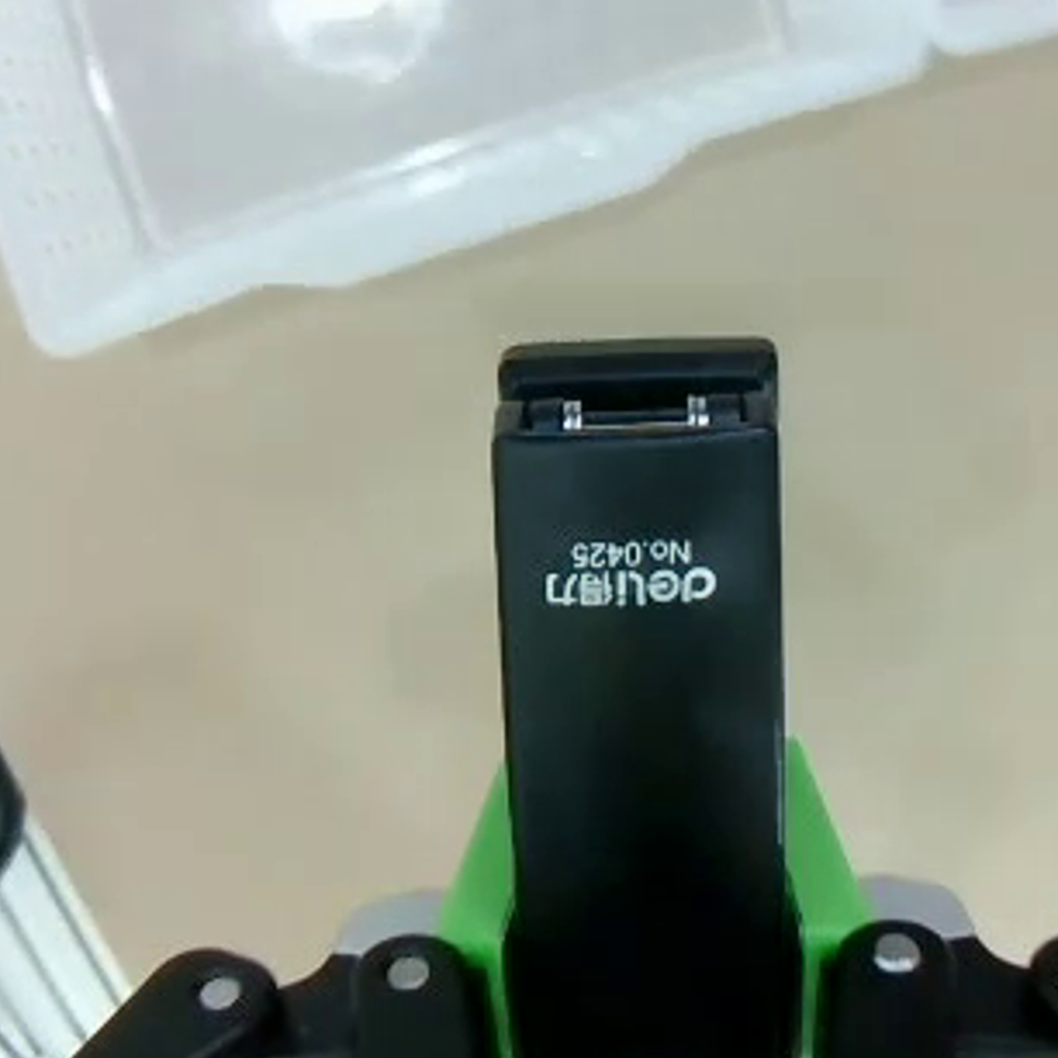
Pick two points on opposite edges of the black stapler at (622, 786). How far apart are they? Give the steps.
Physical size ≈ 2.5 cm
Endpoints: (508, 789), (785, 782)
Apparent size = √((785 − 508)² + (789 − 782)²) = 277 px
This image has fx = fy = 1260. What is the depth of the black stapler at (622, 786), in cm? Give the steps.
Depth = focal length × physical size / apparent size = 1260 × 2.5 / 277 = 11.4 cm
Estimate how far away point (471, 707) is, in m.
0.376
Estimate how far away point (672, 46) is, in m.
0.332
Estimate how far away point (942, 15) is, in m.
0.272
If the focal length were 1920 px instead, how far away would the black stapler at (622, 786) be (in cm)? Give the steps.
Depth = focal length × physical size / apparent size = 1920 × 2.5 / 277 = 17.3 cm
